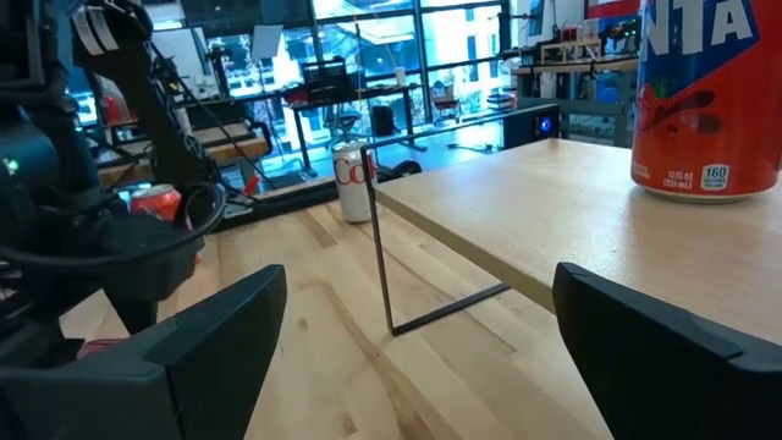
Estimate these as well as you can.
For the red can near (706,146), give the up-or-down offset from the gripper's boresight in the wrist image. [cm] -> 1.9 centimetres up in the wrist view.
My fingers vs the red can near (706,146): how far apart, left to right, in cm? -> 15.3 centimetres right or so.
